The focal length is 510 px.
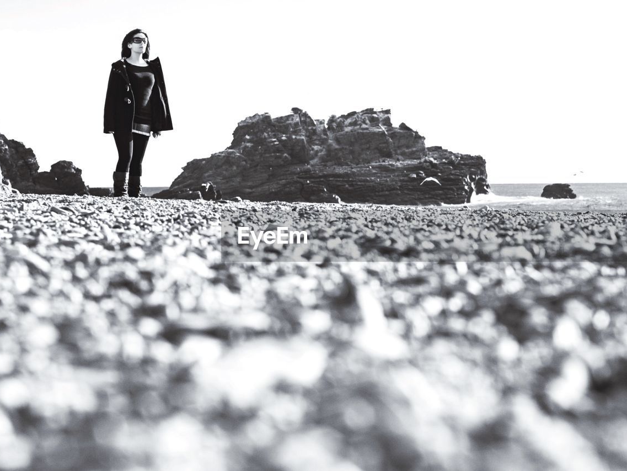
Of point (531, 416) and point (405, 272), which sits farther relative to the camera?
point (405, 272)

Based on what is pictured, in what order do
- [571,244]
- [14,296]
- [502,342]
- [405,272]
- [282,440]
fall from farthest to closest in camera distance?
1. [571,244]
2. [405,272]
3. [14,296]
4. [502,342]
5. [282,440]

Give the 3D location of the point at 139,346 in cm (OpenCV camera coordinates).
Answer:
(-71, 45, 210)

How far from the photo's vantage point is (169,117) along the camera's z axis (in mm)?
11354

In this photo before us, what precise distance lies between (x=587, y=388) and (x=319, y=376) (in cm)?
99

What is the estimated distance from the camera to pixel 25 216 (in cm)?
591

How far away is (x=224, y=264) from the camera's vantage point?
367 centimetres

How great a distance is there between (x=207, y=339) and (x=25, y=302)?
3.82 ft

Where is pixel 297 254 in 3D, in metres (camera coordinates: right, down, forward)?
(-0.12, 0.15, 4.00)

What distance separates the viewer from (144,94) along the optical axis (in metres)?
10.9

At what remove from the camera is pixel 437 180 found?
7311cm

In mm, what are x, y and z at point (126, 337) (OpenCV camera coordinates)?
(-791, 432, 2182)

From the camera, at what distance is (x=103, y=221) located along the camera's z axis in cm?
570

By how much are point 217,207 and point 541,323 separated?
7829 mm

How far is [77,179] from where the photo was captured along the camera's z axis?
4592cm

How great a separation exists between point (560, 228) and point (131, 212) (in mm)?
5546

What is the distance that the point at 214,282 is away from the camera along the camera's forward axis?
10.3 ft

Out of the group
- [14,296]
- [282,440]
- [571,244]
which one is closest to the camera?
[282,440]

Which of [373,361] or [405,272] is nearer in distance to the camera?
[373,361]

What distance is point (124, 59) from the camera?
10.8 metres

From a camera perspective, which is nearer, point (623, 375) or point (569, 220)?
point (623, 375)

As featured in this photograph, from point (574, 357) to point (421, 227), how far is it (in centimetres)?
420

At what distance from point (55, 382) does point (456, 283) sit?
2228mm
